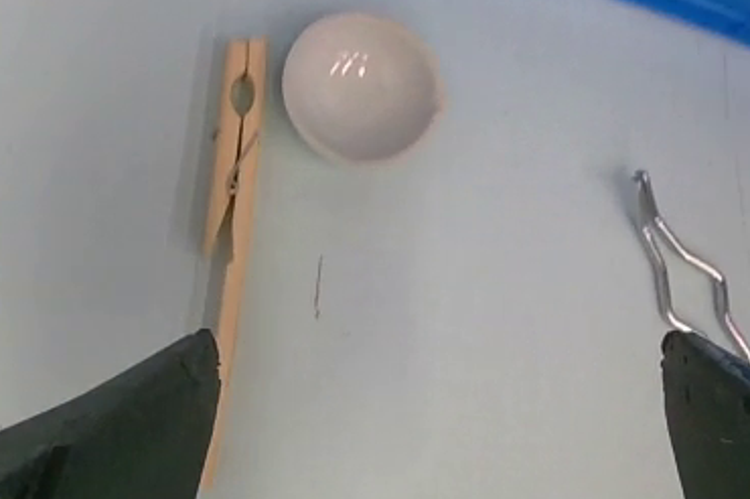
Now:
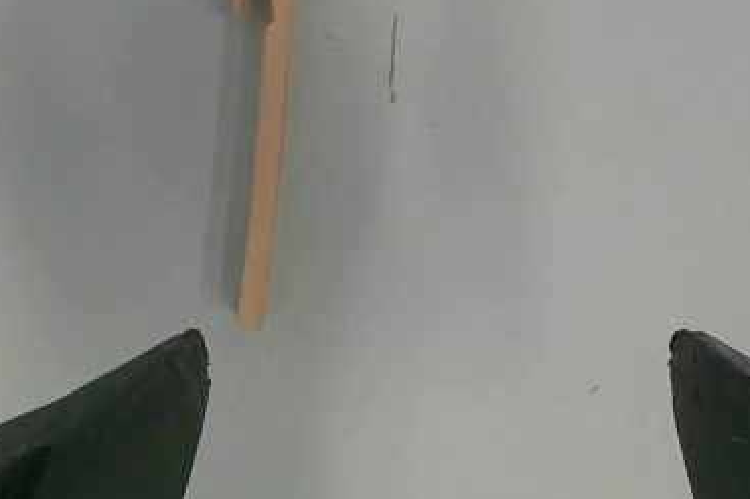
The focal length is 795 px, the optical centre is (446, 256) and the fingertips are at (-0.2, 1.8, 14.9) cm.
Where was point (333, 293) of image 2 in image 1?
[267, 460]
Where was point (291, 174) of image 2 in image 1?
[239, 371]
